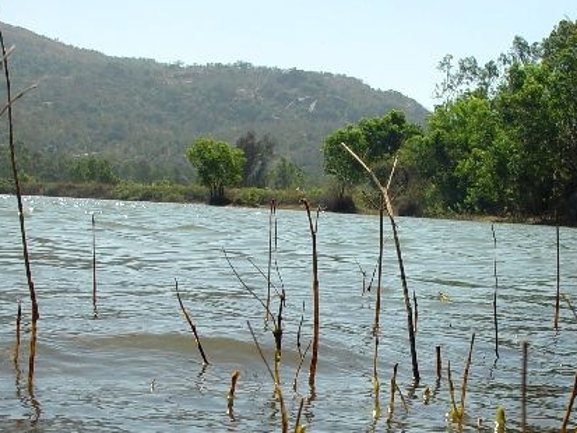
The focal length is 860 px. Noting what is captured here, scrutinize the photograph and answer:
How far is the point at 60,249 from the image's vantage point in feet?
51.0

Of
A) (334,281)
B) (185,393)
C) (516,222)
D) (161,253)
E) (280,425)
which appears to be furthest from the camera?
(516,222)

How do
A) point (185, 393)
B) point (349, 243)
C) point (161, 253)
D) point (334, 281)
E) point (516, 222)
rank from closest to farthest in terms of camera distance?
point (185, 393) < point (334, 281) < point (161, 253) < point (349, 243) < point (516, 222)

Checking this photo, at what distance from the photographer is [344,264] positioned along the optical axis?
14766 millimetres

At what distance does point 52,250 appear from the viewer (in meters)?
15.2

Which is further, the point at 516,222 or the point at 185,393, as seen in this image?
the point at 516,222

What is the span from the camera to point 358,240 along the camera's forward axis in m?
22.9

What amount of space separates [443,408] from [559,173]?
53.6 metres

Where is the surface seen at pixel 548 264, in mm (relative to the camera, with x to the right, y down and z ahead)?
(5246, 958, 16988)

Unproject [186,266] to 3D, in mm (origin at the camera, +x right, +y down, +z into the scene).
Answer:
(-1542, 767, 13333)

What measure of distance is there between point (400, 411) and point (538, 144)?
56.6 metres

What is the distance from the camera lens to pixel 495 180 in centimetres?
6239

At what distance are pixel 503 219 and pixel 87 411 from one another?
186 ft

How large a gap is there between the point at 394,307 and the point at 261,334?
2.53m

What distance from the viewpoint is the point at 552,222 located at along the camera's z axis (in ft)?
174

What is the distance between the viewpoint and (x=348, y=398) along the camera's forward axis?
4873mm

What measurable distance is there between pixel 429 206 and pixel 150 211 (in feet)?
114

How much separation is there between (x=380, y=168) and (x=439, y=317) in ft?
221

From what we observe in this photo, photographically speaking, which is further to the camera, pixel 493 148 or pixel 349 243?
pixel 493 148

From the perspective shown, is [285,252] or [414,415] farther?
[285,252]

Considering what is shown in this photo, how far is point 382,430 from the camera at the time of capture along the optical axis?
4087 millimetres

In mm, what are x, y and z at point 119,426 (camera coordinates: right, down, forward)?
(-790, 987, 4060)

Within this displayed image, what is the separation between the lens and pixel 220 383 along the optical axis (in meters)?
5.35
